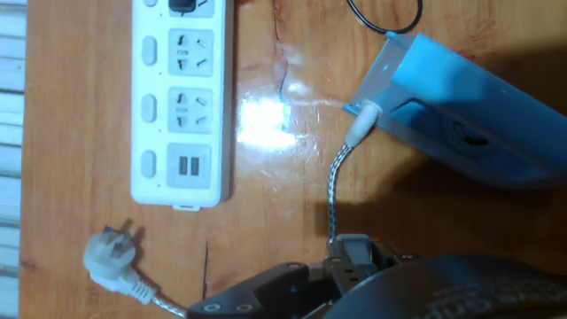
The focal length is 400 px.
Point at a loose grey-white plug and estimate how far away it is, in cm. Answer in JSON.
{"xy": [111, 252], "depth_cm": 31.7}
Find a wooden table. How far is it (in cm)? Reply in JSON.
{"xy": [266, 221], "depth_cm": 33.4}
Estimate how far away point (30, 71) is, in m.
0.34
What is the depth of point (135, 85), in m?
0.30
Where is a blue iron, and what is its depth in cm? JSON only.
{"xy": [469, 115], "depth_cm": 22.8}
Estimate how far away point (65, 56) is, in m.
0.33
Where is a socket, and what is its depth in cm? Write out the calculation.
Pixel: (182, 106)
Endpoints: (190, 88), (190, 133)
Size in the image = 133 - 88 = 45 px
Real size ≈ 3.3 cm
Distance = focal length * real size / size in the image = 400 * 3.3 / 45 = 29.3 cm
